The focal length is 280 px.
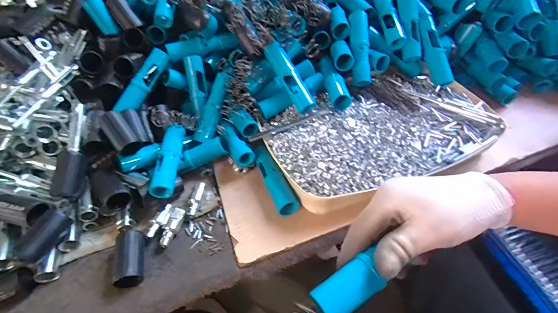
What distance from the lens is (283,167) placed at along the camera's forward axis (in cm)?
38.1

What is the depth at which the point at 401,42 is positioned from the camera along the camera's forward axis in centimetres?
46.0

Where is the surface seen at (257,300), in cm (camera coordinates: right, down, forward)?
(-6.7, 44.9, 86.0)

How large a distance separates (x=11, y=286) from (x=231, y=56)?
0.427 meters

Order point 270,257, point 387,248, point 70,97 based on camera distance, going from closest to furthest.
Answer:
1. point 387,248
2. point 270,257
3. point 70,97

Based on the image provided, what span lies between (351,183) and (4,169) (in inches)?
20.01

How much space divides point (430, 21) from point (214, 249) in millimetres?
507

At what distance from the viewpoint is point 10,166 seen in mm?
424

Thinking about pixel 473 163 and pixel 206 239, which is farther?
pixel 473 163

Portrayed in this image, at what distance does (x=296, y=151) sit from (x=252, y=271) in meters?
0.166

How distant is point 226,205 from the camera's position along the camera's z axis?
406 millimetres

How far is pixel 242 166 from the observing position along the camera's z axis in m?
0.419

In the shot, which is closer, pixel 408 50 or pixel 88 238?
pixel 88 238

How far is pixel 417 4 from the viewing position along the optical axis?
482 mm

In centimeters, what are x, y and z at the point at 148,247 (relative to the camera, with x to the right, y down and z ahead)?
(-17.5, 12.3, 37.2)

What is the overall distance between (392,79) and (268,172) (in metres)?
0.295

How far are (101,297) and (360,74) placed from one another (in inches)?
19.08

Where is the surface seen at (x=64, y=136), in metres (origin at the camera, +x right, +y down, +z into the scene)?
(-0.332, -0.032, 0.429)

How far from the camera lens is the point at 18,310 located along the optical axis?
332mm

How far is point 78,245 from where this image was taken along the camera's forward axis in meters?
0.377

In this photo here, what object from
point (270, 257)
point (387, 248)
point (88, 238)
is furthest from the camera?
point (88, 238)

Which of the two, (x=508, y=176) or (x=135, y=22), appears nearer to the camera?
(x=508, y=176)

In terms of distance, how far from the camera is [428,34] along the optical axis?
474 millimetres
